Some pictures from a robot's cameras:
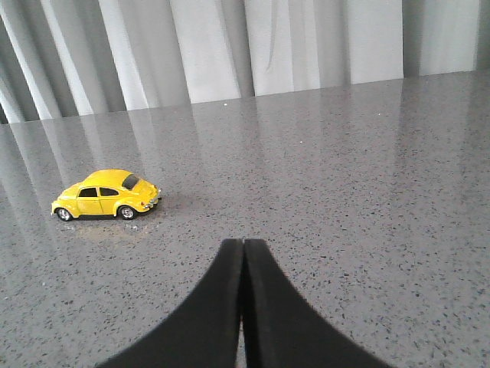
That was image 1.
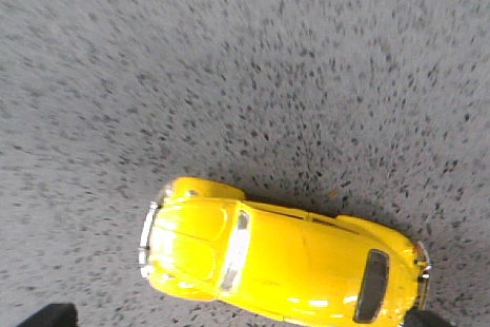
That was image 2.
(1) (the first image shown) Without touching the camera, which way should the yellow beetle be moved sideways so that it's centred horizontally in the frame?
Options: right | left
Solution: right
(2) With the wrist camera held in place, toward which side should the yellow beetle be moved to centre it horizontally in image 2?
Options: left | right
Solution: left
